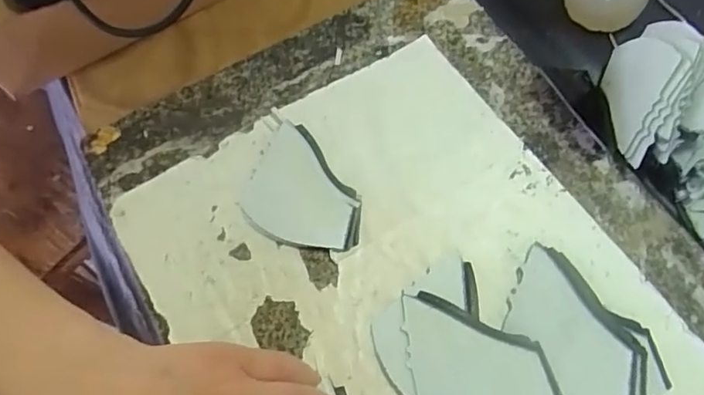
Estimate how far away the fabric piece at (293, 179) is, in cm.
34.1
